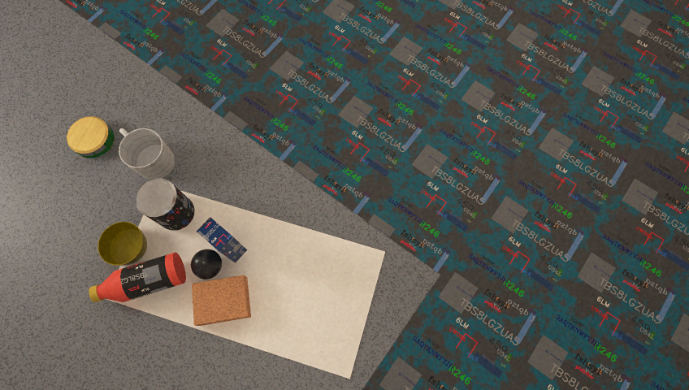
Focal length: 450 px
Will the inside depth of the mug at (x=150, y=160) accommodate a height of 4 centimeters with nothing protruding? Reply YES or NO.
YES
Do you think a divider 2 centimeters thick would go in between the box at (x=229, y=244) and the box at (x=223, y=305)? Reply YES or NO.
YES
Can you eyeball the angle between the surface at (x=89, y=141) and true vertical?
90 deg
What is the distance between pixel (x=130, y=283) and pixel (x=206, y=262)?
14 centimeters
